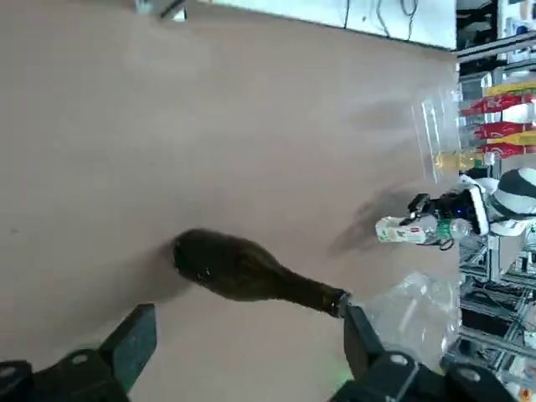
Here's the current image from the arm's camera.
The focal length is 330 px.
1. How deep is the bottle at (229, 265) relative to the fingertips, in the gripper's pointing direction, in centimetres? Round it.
~26 centimetres
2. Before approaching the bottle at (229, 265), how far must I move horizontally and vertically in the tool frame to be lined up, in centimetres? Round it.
5 centimetres left, 6 centimetres down
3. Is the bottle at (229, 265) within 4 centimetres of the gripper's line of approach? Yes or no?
no
